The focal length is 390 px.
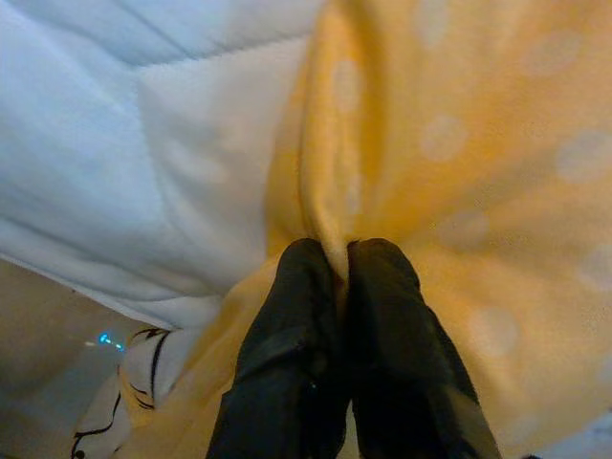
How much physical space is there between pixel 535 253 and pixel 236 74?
0.303 feet

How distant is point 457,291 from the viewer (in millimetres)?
94

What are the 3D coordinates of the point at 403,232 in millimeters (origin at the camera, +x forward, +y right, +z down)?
(96, 24, 2)

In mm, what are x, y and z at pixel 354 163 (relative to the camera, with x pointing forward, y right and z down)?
(89, 11, -14)

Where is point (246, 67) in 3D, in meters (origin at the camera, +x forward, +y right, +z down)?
(0.108, -0.017, -0.044)

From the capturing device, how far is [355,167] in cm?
8.9

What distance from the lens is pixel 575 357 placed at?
9.3 centimetres

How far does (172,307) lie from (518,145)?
0.16 meters

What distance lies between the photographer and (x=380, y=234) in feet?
0.31

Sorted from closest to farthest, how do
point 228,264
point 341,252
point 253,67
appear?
point 341,252, point 253,67, point 228,264

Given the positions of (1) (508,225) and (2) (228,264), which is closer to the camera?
(1) (508,225)

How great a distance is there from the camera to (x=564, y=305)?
0.09 meters

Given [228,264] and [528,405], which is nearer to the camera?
[528,405]

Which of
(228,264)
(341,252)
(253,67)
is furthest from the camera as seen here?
(228,264)

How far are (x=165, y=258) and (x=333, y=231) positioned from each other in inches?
3.94

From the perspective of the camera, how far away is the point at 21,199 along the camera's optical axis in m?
0.15

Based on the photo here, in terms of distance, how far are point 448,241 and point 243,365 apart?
0.06 metres

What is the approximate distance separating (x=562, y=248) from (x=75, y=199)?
0.16m

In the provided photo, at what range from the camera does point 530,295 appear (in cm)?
9.3

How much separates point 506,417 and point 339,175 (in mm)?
71

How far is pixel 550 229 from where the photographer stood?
90mm

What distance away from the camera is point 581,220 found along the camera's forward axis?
0.287 feet
